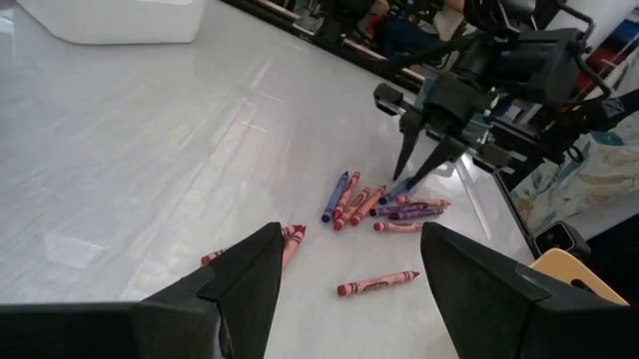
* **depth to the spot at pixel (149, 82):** 37.1 centimeters
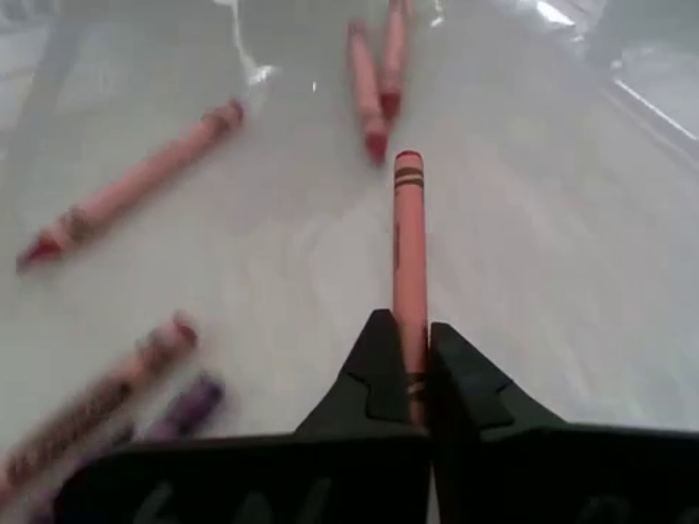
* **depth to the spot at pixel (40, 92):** 21.8 centimeters
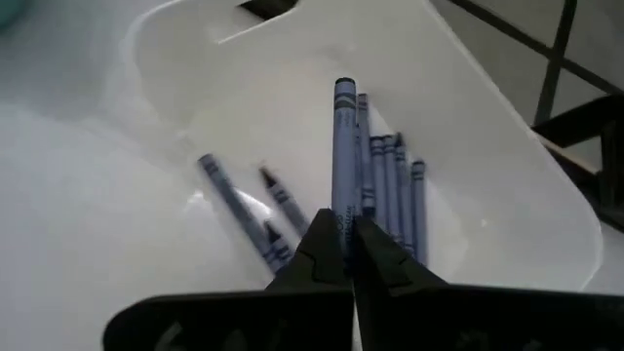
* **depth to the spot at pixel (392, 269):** 6.8 centimeters
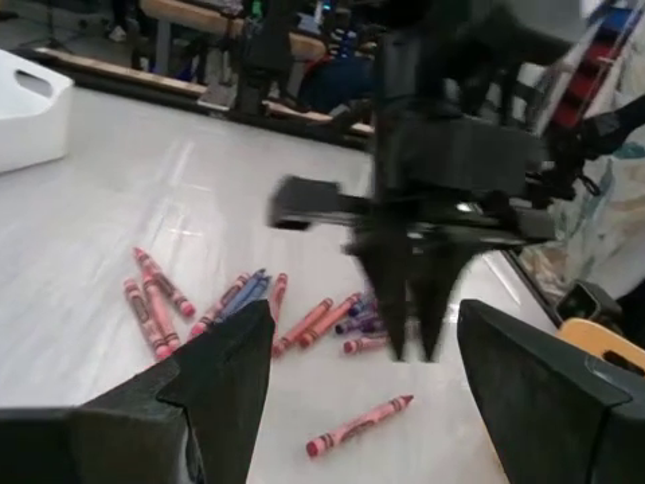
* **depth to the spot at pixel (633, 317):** 237.9 centimeters
